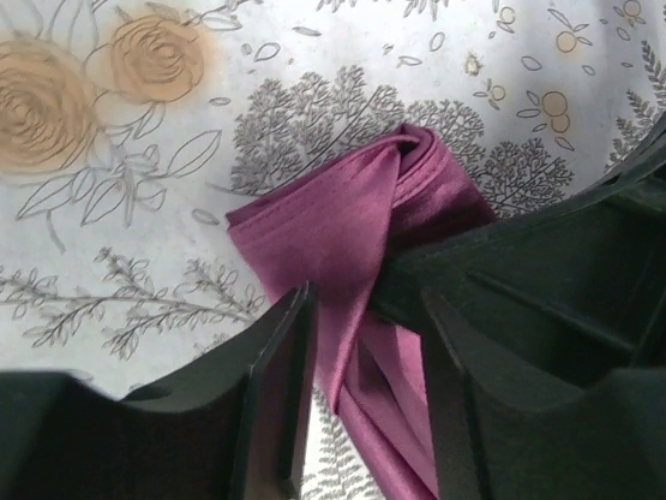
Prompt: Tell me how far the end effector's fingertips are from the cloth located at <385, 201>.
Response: From the fingertips, the distance to the cloth located at <385, 201> comes to 28 millimetres.

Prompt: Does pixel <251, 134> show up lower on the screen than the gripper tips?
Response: No.

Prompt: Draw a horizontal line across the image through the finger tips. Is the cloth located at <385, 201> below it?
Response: No.

